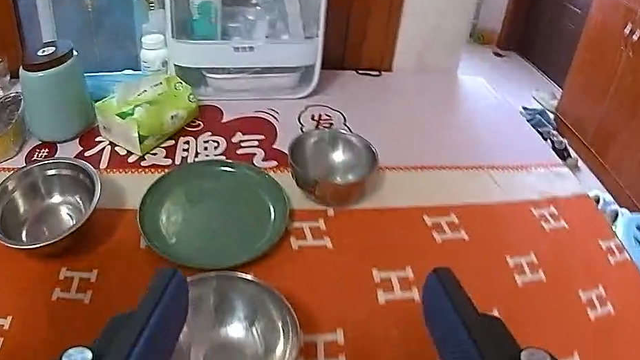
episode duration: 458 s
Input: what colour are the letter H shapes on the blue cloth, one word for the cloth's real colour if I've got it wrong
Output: Orange
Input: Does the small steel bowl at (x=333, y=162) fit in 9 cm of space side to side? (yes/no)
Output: no
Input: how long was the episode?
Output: The episode lasted 458 s.
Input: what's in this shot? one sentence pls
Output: A tabletop with kitchenware and a pack of tissues on patterned coverings, with two dark gripper fingers at the bottom edge.
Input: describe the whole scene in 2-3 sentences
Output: Some dishes sit on a table with a patterned cloth at the front and a pale surface with Chinese lettering behind it. Toward the back there's a tissue pack, a jar-like container and a white cabinet-like unit with a clear front. Wooden furniture and a bit of floor show on the right, and two gripper fingers poke in from below.
